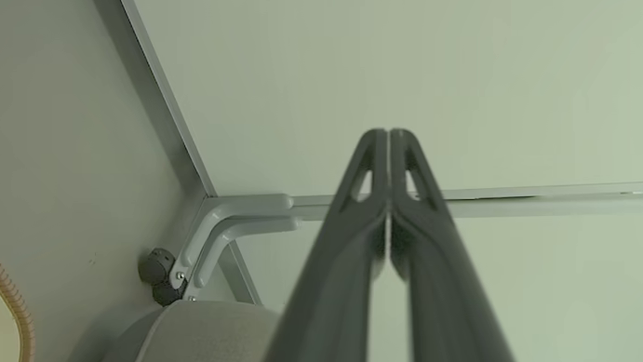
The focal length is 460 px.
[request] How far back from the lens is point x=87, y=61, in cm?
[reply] 71.9cm
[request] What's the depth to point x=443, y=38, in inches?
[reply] 26.1in
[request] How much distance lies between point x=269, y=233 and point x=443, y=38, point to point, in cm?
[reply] 56.2cm
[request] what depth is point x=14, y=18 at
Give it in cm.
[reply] 59.5cm
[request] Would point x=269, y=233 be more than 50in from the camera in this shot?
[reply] no
